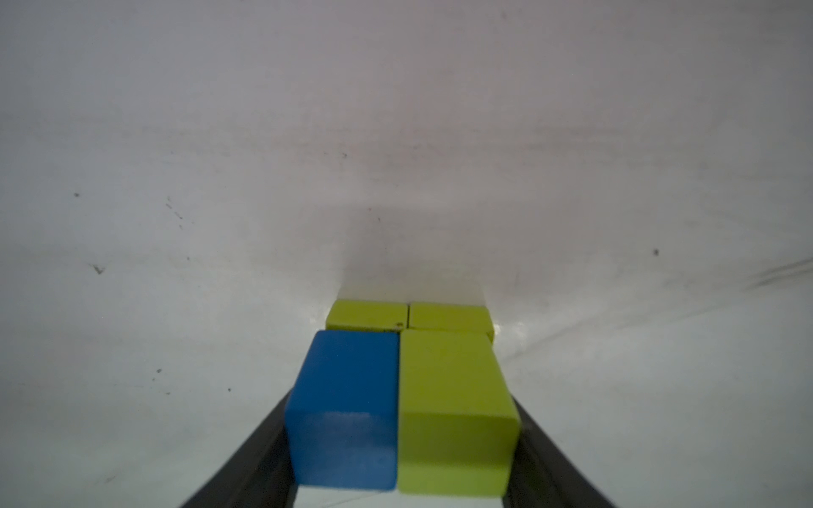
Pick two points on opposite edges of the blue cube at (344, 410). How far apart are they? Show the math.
Real size ~ 2.9 cm
Edge pixels: (286, 409), (397, 411)
Apparent size = sqrt((397 - 286)**2 + (411 - 409)**2) = 111 px
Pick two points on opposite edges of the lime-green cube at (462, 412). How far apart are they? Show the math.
Real size ~ 3.0 cm
Edge pixels: (398, 411), (517, 414)
Apparent size = sqrt((517 - 398)**2 + (414 - 411)**2) = 119 px
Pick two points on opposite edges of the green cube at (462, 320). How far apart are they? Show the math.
Real size ~ 3.0 cm
Edge pixels: (409, 311), (492, 325)
Apparent size = sqrt((492 - 409)**2 + (325 - 311)**2) = 84 px
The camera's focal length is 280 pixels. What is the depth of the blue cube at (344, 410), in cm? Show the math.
Distance = focal length * real size / apparent size = 280 * 2.9 / 111 = 7.3 cm
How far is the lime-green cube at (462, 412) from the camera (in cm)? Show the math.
Distance = focal length * real size / apparent size = 280 * 3.0 / 119 = 7.1 cm
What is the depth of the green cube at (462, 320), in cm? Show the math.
Distance = focal length * real size / apparent size = 280 * 3.0 / 84 = 10.0 cm
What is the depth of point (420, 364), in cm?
8.4
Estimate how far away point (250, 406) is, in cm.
14.1
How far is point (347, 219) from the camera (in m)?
0.102
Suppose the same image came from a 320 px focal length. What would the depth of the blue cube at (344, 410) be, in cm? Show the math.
Distance = focal length * real size / apparent size = 320 * 2.9 / 111 = 8.4 cm
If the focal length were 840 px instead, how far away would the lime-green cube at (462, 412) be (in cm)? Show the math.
Distance = focal length * real size / apparent size = 840 * 3.0 / 119 = 21.2 cm
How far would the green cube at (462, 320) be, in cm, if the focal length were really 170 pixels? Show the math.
Distance = focal length * real size / apparent size = 170 * 3.0 / 84 = 6.1 cm
